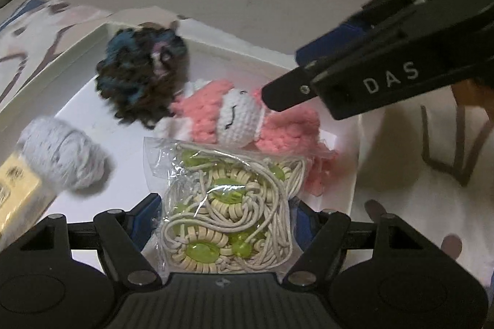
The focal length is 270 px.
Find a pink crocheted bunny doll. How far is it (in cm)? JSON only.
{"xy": [241, 114], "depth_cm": 19.5}
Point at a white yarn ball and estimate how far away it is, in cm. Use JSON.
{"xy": [66, 154], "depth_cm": 16.7}
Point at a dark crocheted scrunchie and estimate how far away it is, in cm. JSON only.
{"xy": [144, 74], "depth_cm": 21.3}
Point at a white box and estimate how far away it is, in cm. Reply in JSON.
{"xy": [84, 41], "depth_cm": 24.7}
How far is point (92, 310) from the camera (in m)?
0.04
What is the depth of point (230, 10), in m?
0.41
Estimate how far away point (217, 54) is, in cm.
24.2
